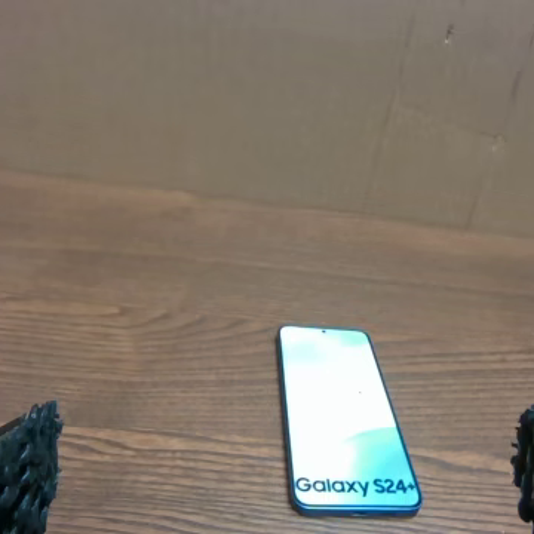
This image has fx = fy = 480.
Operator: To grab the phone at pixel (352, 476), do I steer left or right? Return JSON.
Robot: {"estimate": "right"}
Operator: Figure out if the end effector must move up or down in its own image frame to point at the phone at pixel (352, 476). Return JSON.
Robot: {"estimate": "down"}
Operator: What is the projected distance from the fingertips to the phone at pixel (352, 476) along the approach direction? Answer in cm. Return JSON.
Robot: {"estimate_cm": 13}
